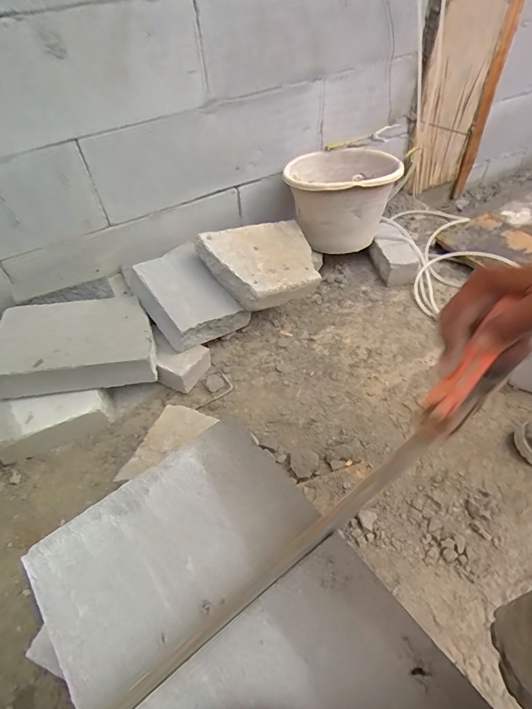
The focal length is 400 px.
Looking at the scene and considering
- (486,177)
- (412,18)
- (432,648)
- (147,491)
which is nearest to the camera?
(432,648)

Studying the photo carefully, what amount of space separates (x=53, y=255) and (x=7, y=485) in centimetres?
54.0

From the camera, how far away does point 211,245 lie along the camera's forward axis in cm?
89.3

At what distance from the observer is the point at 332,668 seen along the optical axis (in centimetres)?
25.0

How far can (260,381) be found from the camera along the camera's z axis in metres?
0.927

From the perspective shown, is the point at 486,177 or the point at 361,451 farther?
the point at 486,177

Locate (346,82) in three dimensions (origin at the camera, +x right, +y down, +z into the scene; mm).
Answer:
(211, -718, 1054)

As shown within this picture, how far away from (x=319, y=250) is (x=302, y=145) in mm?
297

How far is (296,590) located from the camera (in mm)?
279

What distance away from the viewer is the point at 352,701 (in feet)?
0.786

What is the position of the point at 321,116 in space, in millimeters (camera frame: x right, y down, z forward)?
(148, -640, 1072)

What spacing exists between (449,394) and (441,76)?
49.45 inches

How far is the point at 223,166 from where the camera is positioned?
103.4cm

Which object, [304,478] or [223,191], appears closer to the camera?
[304,478]

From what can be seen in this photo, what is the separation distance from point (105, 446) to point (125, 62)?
798 millimetres

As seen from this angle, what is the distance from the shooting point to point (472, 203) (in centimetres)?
171.0

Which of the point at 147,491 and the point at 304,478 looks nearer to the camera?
the point at 147,491

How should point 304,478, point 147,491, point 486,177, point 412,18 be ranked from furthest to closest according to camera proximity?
point 486,177, point 412,18, point 304,478, point 147,491

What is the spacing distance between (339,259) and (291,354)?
39.1 centimetres

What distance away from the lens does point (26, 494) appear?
0.781 m

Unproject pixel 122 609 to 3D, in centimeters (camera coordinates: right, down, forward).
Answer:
(-10.0, 17.8, 27.9)

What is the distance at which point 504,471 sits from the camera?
2.461ft

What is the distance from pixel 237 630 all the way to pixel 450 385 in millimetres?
227
